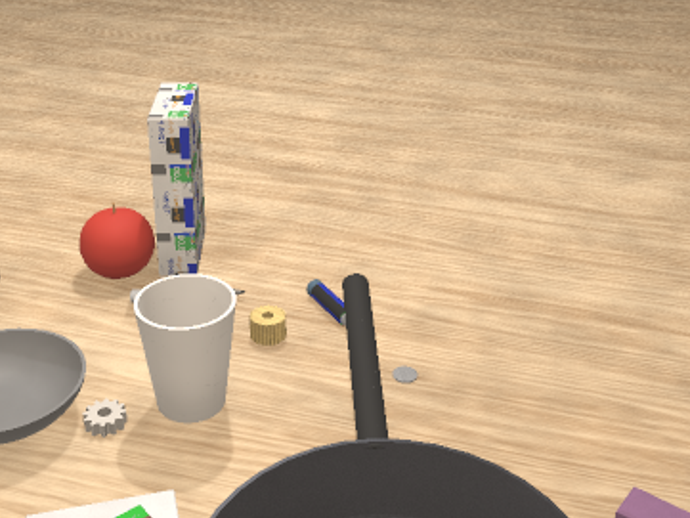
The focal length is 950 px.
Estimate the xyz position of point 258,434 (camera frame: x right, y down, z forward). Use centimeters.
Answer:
(-6.5, 13.1, 71.9)

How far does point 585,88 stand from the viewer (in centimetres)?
138.6

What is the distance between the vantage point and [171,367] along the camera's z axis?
695mm

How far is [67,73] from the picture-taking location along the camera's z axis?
4.614 feet

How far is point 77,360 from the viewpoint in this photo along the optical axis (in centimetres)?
74.6

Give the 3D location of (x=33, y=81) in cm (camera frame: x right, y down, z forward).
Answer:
(-46.1, -26.3, 137.5)

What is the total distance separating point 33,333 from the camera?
0.77 metres

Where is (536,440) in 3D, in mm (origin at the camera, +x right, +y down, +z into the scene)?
(142, 134, 722)

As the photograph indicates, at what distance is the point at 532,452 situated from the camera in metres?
0.71

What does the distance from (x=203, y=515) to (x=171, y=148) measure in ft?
1.11

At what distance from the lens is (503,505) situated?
625 mm

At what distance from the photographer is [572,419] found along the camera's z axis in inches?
29.26

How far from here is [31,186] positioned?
42.23 inches
